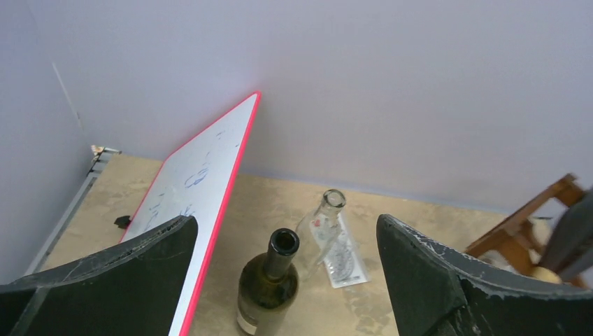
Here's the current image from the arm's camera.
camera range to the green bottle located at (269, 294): 34.8 cm
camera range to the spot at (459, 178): 69.0 cm
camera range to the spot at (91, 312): 7.5 cm
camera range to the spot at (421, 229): 70.2 cm
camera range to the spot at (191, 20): 44.3 cm
